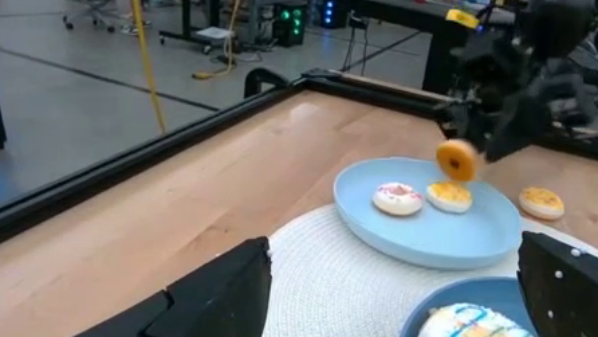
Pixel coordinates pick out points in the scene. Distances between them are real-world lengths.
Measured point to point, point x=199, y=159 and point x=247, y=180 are 0.073 m apart.
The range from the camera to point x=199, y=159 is 0.512 m.
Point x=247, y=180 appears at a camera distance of 0.475 m.
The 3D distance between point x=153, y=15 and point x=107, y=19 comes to 0.566 m.
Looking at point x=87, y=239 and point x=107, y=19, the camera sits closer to point x=87, y=239.
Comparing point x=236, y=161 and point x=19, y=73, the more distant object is point x=19, y=73.
